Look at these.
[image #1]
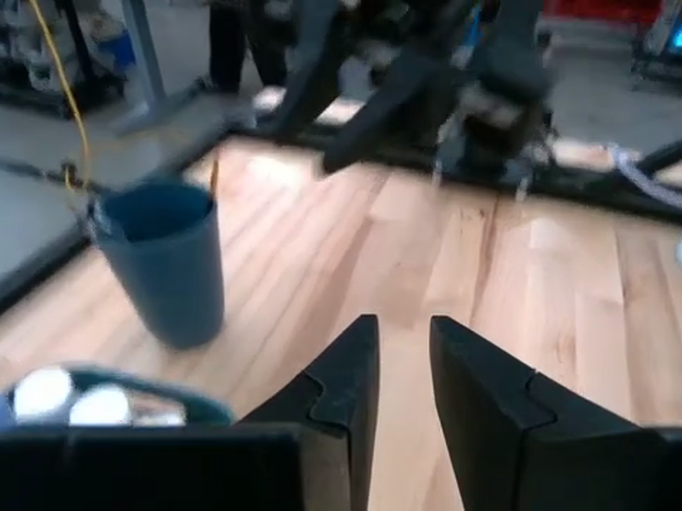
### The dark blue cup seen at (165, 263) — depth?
312 mm

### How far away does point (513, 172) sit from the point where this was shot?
574 mm

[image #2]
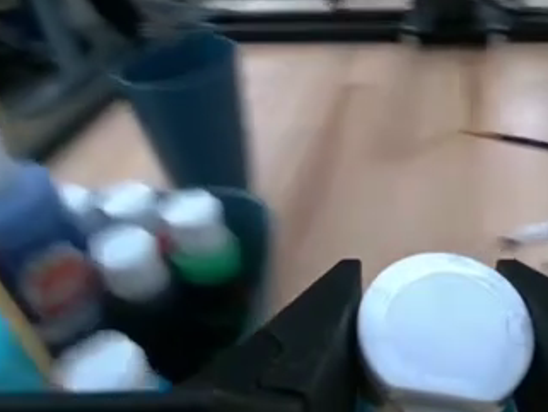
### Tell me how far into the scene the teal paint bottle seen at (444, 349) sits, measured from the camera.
77 mm

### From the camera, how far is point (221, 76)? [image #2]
372 mm

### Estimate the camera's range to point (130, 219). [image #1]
351 mm

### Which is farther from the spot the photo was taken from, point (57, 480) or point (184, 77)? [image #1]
Point (184, 77)

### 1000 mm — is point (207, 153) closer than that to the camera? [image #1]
Yes

